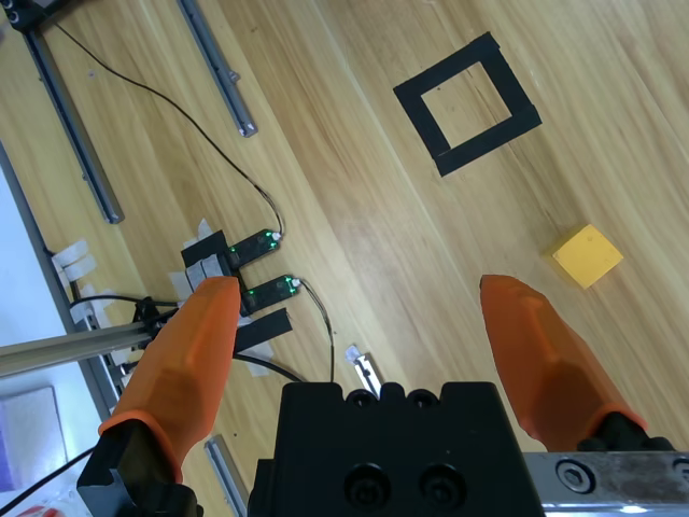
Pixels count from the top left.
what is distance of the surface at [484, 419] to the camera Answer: About 7.4 cm from the camera.
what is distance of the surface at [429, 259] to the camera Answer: About 41.0 cm from the camera.
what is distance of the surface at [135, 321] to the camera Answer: About 47.1 cm from the camera.
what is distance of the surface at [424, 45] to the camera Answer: About 41.0 cm from the camera.
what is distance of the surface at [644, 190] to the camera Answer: About 36.8 cm from the camera.
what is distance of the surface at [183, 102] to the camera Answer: About 46.7 cm from the camera.
